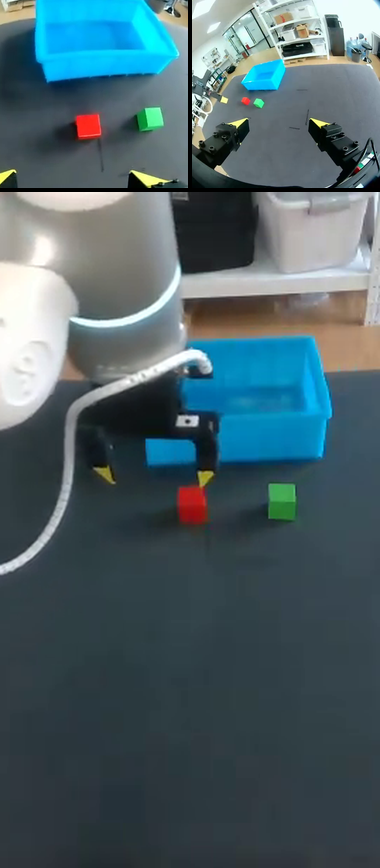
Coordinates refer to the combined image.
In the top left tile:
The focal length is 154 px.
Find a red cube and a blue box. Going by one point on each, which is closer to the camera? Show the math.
Red cube: pixel (87, 125), depth ≈ 20.2 cm
Blue box: pixel (105, 69), depth ≈ 23.0 cm
Comparison: 20.2 < 23.0
Closer: red cube
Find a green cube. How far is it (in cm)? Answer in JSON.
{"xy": [149, 118], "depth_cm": 20.4}
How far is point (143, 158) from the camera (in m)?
0.22
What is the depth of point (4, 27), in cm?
29.6
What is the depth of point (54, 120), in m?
0.23
